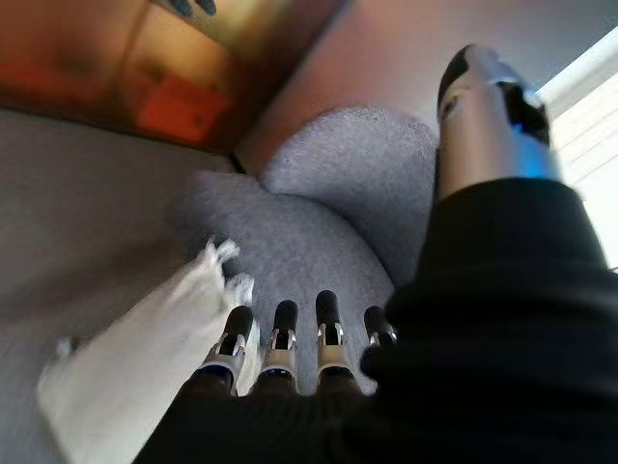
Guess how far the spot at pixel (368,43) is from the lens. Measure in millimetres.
1099 mm
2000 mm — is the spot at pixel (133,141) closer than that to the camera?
Yes
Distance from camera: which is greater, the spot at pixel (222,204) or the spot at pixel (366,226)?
The spot at pixel (366,226)
